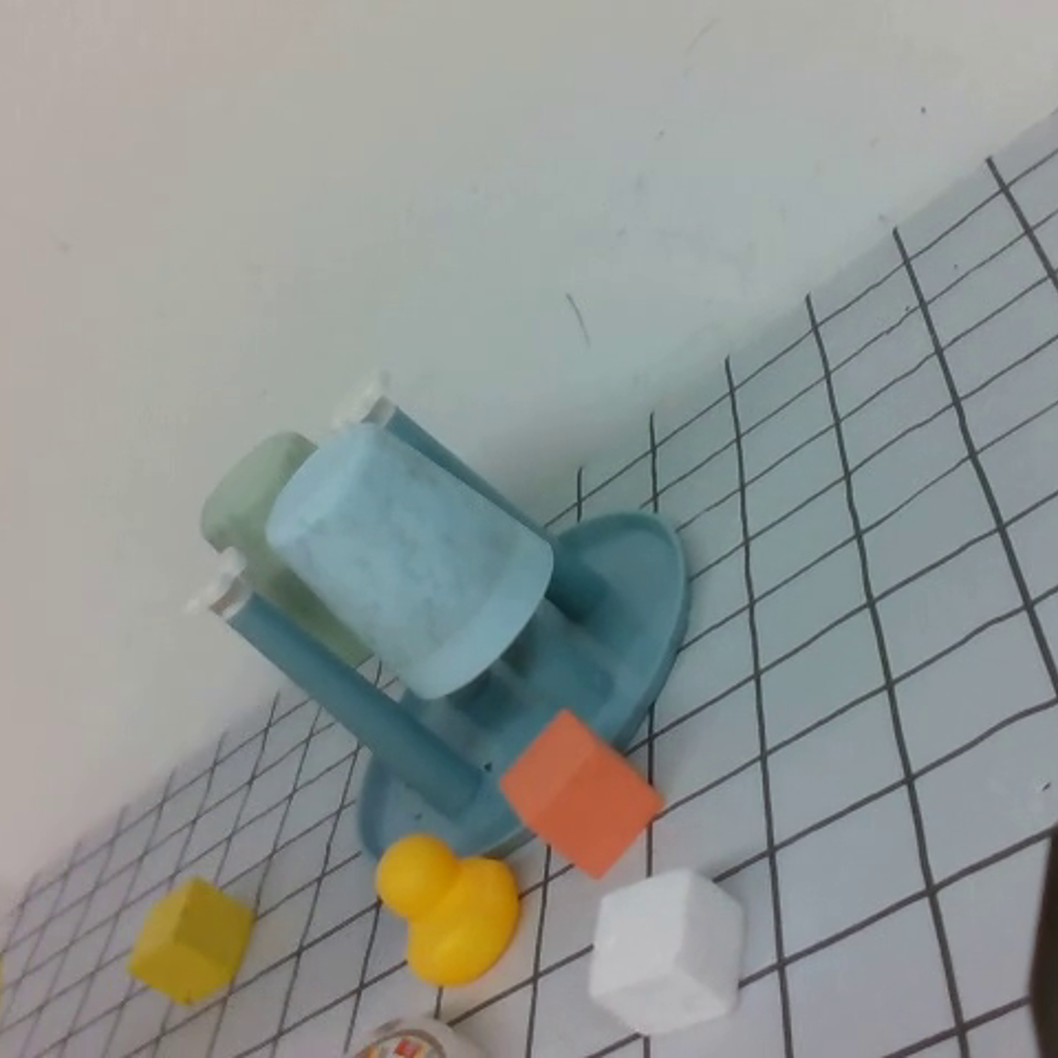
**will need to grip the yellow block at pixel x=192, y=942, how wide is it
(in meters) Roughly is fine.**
The physical width of the yellow block at pixel x=192, y=942 comes out to 0.05 meters.

